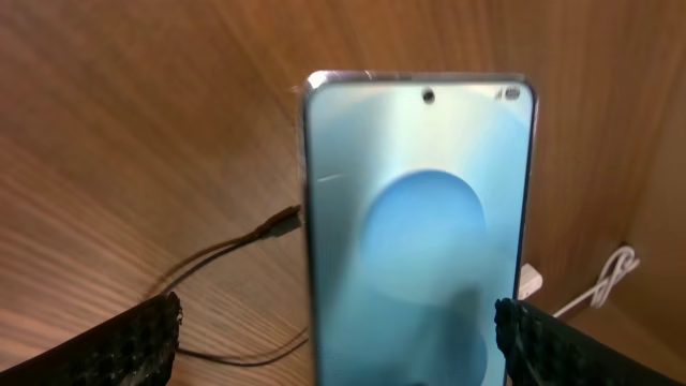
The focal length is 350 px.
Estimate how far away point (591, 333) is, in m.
0.768
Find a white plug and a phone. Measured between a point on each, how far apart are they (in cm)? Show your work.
White plug: pixel (530, 277), depth ≈ 49.4 cm
Phone: pixel (418, 139), depth ≈ 9.6 cm
Difference in the image plane ≈ 28.0 cm
Depth difference = 49.4 − 9.6 = 39.8 cm
Total distance = √(difference in the image plane² + depth difference²) = √(28.0² + 39.8²) = 48.7 cm
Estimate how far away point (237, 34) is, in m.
0.184
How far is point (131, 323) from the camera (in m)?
0.078
